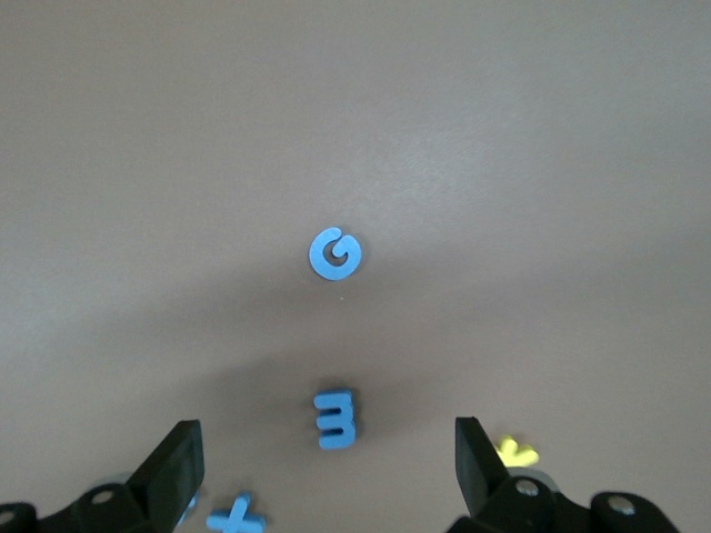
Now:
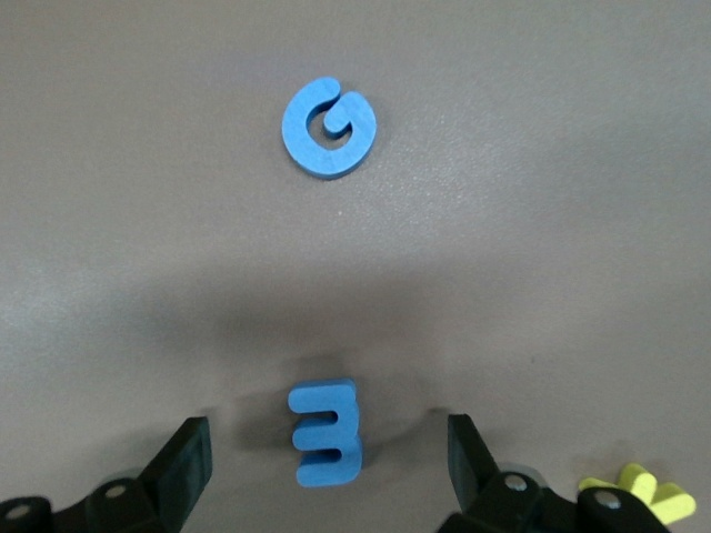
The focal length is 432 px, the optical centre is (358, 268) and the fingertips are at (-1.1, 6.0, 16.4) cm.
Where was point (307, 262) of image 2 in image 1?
[321, 325]
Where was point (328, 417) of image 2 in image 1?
[336, 410]
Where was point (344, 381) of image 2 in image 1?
[345, 391]
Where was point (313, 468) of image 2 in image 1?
[328, 438]
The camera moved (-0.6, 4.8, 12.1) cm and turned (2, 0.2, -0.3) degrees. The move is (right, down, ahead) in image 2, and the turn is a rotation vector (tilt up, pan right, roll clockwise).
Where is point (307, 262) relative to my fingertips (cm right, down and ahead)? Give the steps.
In image 1: (321, 325)
Lens distortion: small
Corrected for the turn = (321, 325) rotated by (-2, -0.2, 0.3) degrees = (319, 340)
Disparity in y = 340 - 262 = 78 px
Pixels from centre = 340 - 268 = 72 px
Depth = (focal length * move down - pixels from centre * move ahead) / disparity = (432 * 4.8 - 72 * 12.1) / 78 = (2073.6 - 871.2) / 78 = 1202.4 / 78 = 15.4 cm
Right of the camera = (x - centre x) * depth / focal length = (307 - 358) * 15.4 / 432 = -1.8 cm
Down from the camera = (y - centre y) * depth / focal length = (262 - 268) * 15.4 / 432 = -0.2 cm
Offset = (right, down, depth) - fingertips = (-1.8, -0.2, 15.4) - (-1.1, 6.0, 16.4) = (-0.7, -6.2, -1.0) cm
Would the fingertips close on that exact spot? no
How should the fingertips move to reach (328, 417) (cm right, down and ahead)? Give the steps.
In image 1: (336, 410)
Lens distortion: small
Corrected for the turn = (336, 410) rotated by (-2, -0.2, 0.3) degrees = (333, 427)
Disparity in y = 427 - 417 = 10 px
Pixels from centre = 427 - 268 = 159 px
Depth = (focal length * move down - pixels from centre * move ahead) / disparity = (432 * 4.8 - 159 * 12.1) / 10 = (2073.6 - 1923.9) / 10 = 149.7 / 10 = 15.0 cm
Right of the camera = (x - centre x) * depth / focal length = (328 - 358) * 15.0 / 432 = -1.0 cm
Down from the camera = (y - centre y) * depth / focal length = (417 - 268) * 15.0 / 432 = 5.2 cm
Offset = (right, down, depth) - fingertips = (-1.0, 5.2, 15.0) - (-1.1, 6.0, 16.4) = (0.1, -0.8, -1.4) cm
Would the fingertips close on that exact spot? yes
